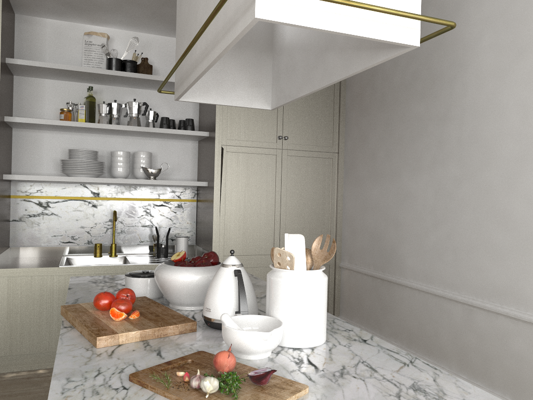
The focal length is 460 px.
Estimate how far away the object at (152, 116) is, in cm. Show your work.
Opposite edges: (151, 108), (149, 127)
True span ~ 14.3 cm
Span in the image = sqrt((151 - 149)**2 + (127 - 108)**2) = 19 px
Distance = focal length * true span / span in the image = 460 * 14.3 / 19 = 346.2 cm
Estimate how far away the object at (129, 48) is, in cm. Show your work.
Opposite edges: (138, 38), (120, 58)
True span ~ 19.5 cm
Span in the image = sqrt((138 - 120)**2 + (58 - 38)**2) = 27 px
Distance = focal length * true span / span in the image = 460 * 19.5 / 27 = 332.2 cm
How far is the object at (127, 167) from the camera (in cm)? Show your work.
Opposite edges: (110, 165), (151, 165)
True span ~ 31.0 cm
Span in the image = 151 - 110 = 41 px
Distance = focal length * true span / span in the image = 460 * 31.0 / 41 = 347.8 cm
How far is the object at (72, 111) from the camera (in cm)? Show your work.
Opposite edges: (71, 101), (72, 121)
True span ~ 13.9 cm
Span in the image = sqrt((72 - 71)**2 + (121 - 101)**2) = 20 px
Distance = focal length * true span / span in the image = 460 * 13.9 / 20 = 319.7 cm
